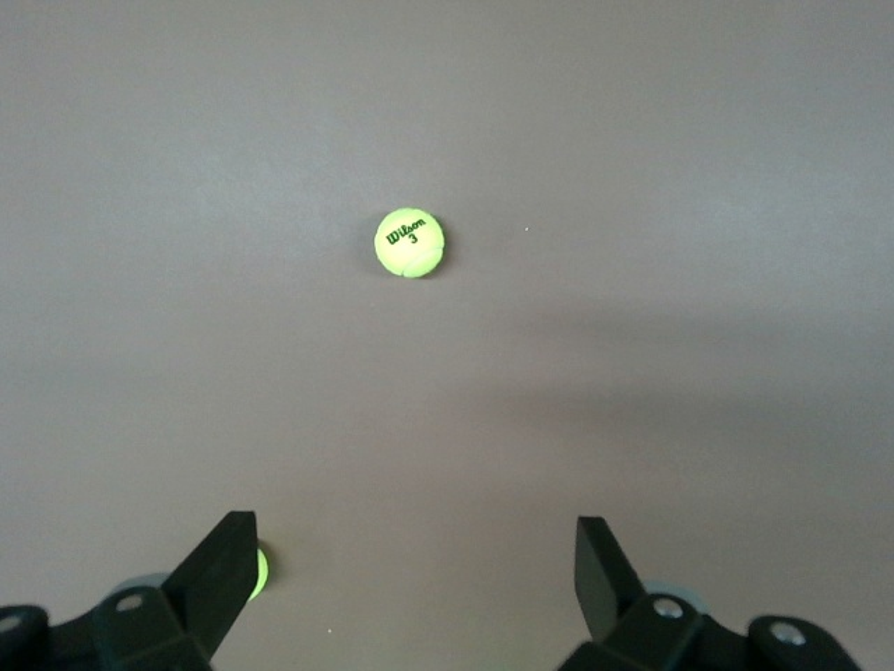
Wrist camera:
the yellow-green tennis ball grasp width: 0.070 meters.
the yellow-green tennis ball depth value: 0.517 meters.
